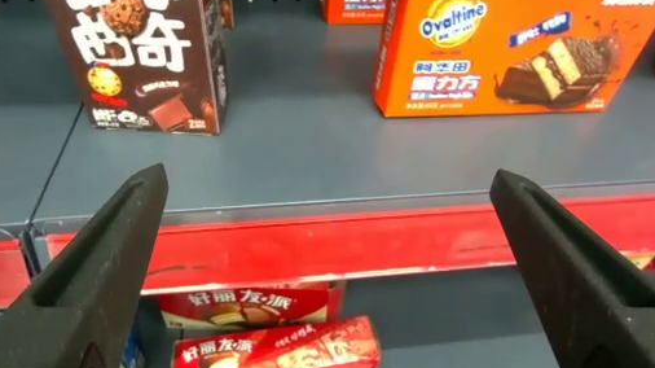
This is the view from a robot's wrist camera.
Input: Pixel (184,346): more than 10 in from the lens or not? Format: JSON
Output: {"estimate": true}
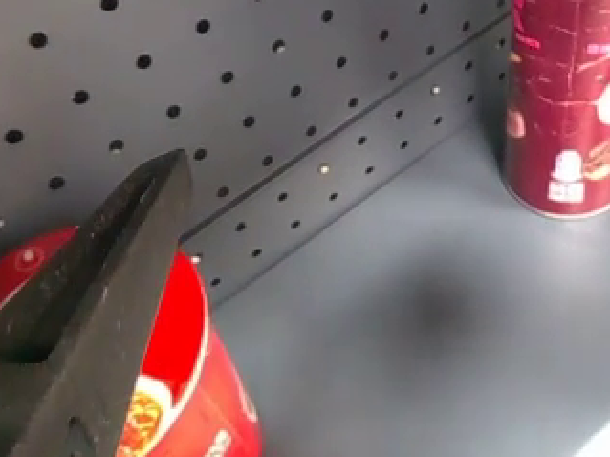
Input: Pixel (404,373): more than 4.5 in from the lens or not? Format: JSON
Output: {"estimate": true}
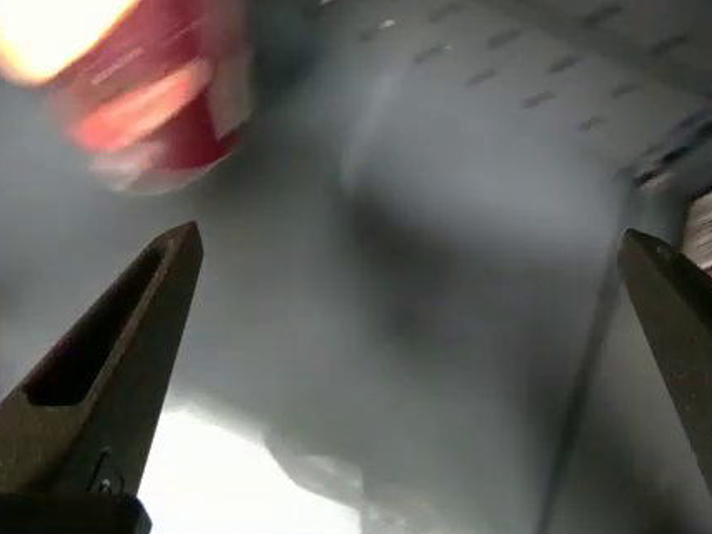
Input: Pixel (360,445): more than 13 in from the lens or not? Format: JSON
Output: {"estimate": false}
